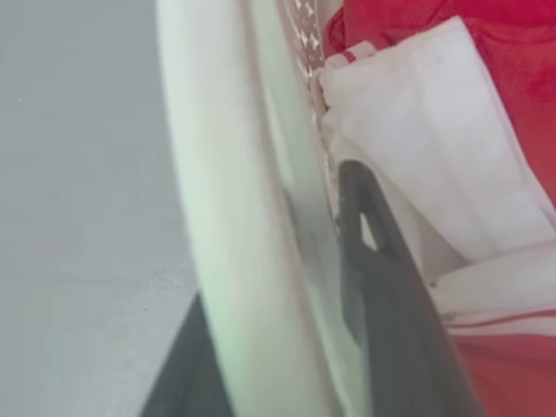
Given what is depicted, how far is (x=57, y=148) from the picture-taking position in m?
0.36

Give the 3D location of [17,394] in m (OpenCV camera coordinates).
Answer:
(-0.165, 0.117, 0.386)

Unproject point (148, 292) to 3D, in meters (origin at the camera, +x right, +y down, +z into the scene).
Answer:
(-0.079, 0.051, 0.365)

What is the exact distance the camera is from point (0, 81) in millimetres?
355

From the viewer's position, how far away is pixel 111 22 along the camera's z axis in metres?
0.34

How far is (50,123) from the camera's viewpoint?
356mm

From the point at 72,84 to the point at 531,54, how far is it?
281 millimetres

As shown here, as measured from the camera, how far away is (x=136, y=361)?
0.37 metres

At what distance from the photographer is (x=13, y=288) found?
37.6cm

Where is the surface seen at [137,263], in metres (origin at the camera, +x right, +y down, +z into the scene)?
(-0.086, 0.033, 0.363)

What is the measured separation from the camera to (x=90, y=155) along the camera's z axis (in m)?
0.36

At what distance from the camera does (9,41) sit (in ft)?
1.15

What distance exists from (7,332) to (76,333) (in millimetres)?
46

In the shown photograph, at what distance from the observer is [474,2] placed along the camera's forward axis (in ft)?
0.55
